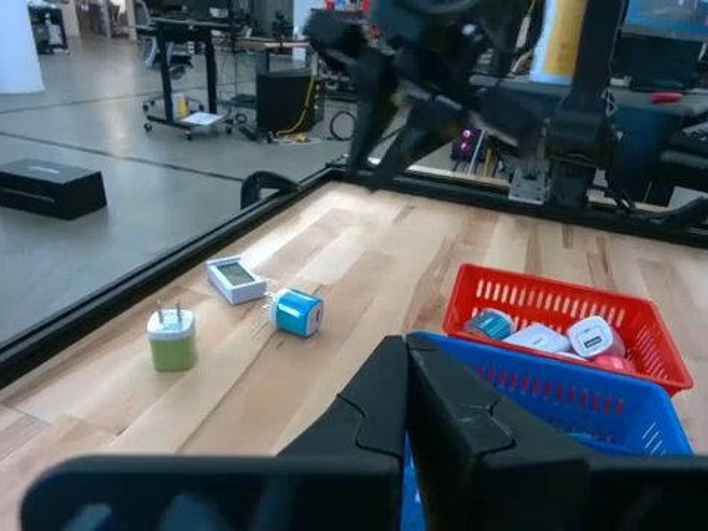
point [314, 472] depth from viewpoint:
0.03 metres
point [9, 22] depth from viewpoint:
4.53 metres
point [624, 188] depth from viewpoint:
0.93 metres
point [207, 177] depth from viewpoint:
3.32 metres
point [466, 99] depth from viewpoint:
0.33 metres
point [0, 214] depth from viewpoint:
2.56 metres
